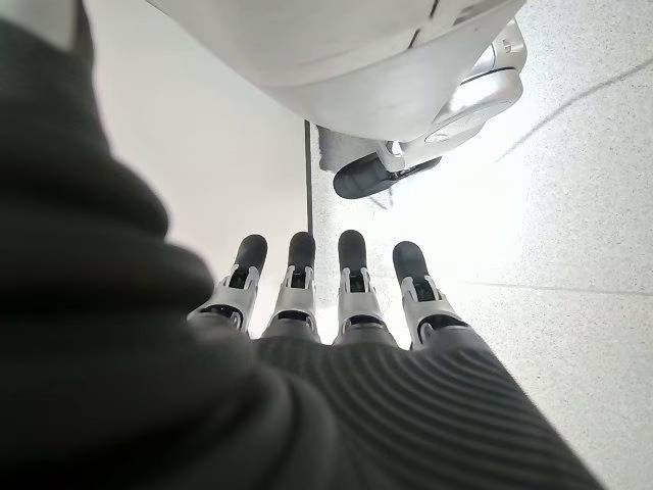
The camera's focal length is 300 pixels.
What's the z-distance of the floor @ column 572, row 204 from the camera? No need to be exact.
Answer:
The depth is 45 cm.
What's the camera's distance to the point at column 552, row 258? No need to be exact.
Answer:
Close to 47 cm.
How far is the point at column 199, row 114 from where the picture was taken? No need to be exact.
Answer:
It's 24 cm away.
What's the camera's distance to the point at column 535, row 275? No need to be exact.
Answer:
Somewhere near 49 cm.
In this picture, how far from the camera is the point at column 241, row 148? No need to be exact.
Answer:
Somewhere near 30 cm.
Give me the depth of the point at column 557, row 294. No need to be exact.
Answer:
I'd say 48 cm.
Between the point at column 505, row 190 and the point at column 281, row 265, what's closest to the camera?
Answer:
That's the point at column 281, row 265.
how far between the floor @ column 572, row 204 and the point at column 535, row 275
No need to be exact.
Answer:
About 12 cm.
